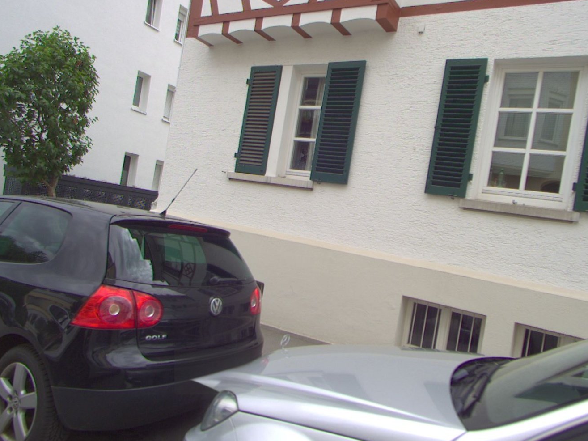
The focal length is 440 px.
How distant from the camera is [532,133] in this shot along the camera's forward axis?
4.79 metres

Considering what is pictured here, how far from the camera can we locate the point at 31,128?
10.6m

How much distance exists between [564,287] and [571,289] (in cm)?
6

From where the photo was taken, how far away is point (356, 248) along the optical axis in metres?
5.65

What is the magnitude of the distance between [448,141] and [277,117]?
2.62 m

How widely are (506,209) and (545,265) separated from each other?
69cm

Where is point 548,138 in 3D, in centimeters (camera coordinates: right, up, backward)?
(290, 89, -484)

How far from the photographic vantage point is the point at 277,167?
6.53 metres

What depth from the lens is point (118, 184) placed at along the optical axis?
13.5 m

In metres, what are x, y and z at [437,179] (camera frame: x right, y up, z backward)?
(1.69, 0.47, -5.06)

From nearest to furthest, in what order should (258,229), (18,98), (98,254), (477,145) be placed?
(98,254)
(477,145)
(258,229)
(18,98)

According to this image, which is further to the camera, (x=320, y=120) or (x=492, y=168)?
(x=320, y=120)

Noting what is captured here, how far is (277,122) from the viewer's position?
6580 mm

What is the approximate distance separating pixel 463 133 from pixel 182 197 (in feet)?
15.3

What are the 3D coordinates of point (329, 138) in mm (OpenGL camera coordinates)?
(489, 1066, -5956)

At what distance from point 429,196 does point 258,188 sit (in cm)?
264

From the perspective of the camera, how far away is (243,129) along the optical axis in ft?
22.7

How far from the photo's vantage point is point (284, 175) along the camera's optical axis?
6.63 metres

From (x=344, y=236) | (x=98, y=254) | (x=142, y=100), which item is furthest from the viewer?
(x=142, y=100)

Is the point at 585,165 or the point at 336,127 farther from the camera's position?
the point at 336,127

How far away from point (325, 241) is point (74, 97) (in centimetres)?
750

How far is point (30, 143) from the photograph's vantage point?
10.7 metres

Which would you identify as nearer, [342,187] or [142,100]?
[342,187]
